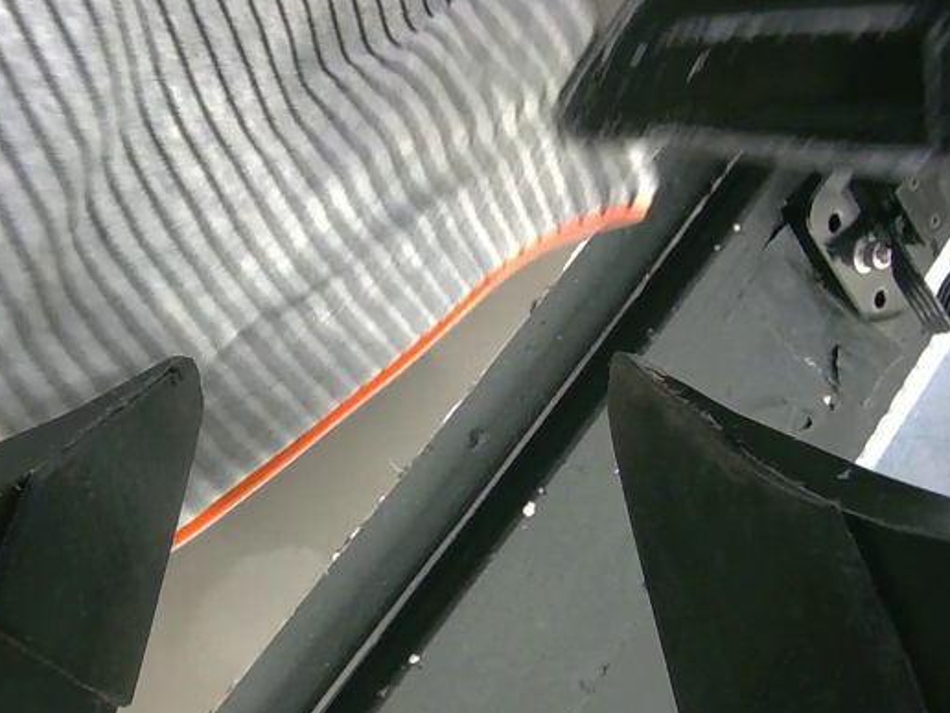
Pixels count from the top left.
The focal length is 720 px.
Q: side-to-side offset of the grey striped underwear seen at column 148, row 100 from fingertips
A: Left by 2.1 in
Q: The grey striped underwear: how far in front of the fingers, along the direction the hand points?
A: 1.7 in
